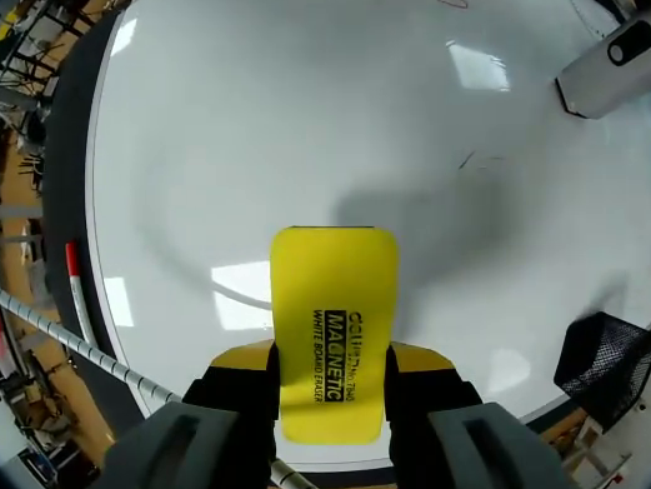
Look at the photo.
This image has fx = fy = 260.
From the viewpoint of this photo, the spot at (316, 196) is 6.6 inches away.
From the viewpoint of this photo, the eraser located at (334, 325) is 3.7 inches away.
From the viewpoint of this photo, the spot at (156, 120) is 6.8 inches away.
